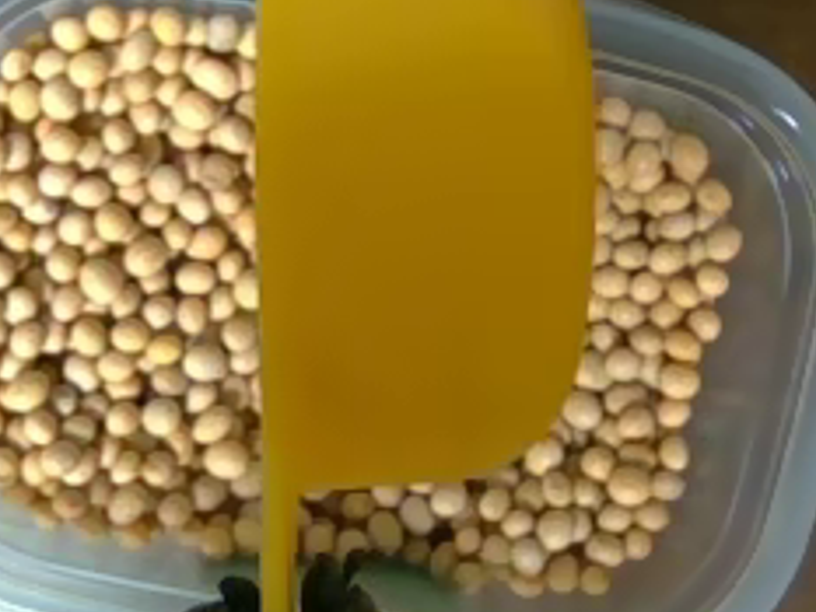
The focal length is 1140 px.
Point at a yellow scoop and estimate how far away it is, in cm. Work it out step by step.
Position in the image: (422, 78)
Endpoints: (260, 269), (586, 269)
Size in the image = 586 - 260 = 326 px
Physical size ≈ 2.9 cm
Depth = focal length × physical size / size in the image = 1140 × 2.9 / 326 = 10.1 cm
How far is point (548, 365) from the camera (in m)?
0.102
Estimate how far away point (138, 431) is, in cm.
20.2
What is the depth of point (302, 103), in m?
0.095
